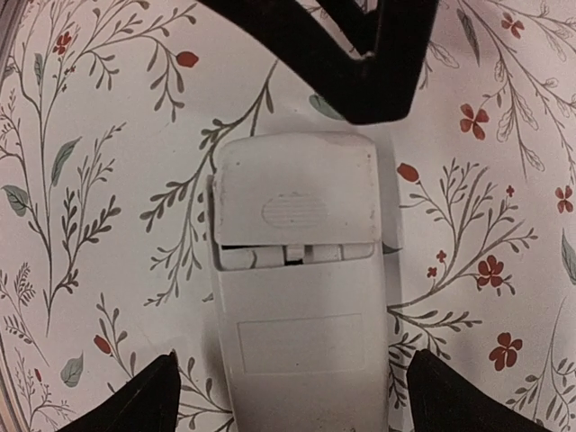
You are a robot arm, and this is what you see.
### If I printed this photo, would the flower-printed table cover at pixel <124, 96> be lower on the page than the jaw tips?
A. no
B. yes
A

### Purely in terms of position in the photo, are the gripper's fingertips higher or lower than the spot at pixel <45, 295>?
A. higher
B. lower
B

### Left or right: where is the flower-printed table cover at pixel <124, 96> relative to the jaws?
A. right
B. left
B

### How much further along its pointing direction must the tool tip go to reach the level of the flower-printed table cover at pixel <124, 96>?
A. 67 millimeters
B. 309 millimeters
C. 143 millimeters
A

